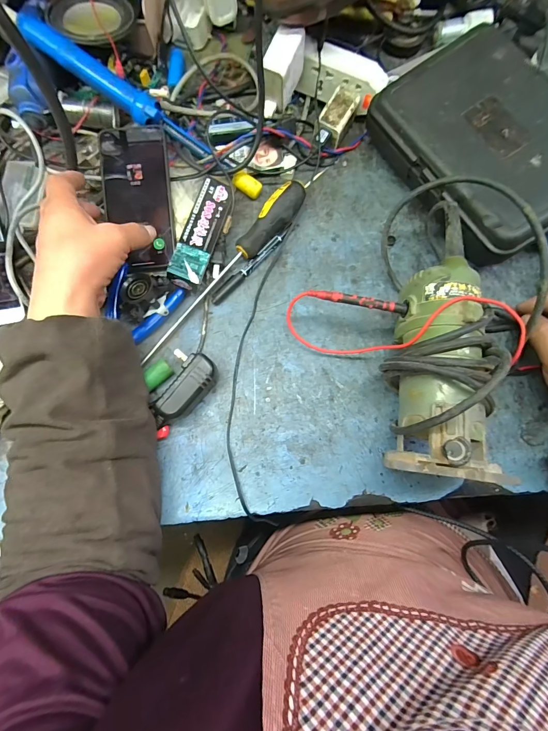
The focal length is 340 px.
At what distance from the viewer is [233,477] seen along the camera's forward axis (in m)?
0.34

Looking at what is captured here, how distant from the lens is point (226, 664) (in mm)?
198

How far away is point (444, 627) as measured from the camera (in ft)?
0.77

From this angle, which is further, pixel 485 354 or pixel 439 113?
pixel 439 113

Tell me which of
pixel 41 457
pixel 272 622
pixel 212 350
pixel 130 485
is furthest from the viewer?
pixel 212 350

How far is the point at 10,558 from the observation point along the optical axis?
24.5 centimetres

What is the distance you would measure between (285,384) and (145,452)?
15.3cm

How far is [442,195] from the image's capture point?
0.36 meters

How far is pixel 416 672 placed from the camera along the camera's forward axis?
0.20 meters

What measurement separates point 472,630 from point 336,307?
0.990 feet

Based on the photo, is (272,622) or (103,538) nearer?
(272,622)

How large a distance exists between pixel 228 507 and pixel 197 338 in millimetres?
182

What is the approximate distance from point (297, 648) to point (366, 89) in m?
0.54

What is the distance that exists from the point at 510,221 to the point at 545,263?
0.07 meters

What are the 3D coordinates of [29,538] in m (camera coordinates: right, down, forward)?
(-0.178, 0.126, 0.244)

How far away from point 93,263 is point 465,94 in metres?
0.42

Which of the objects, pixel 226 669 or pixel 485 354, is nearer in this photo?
pixel 226 669

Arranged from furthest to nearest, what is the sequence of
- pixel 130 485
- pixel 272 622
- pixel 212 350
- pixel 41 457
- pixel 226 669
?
pixel 212 350, pixel 130 485, pixel 41 457, pixel 272 622, pixel 226 669

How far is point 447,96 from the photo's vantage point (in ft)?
1.19

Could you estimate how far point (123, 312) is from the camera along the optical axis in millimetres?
377

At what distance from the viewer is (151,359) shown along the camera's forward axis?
0.37 m

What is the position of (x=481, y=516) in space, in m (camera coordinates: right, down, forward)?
(0.326, 0.237, 0.529)

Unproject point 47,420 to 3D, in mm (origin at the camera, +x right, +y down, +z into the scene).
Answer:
(-169, 41, 251)
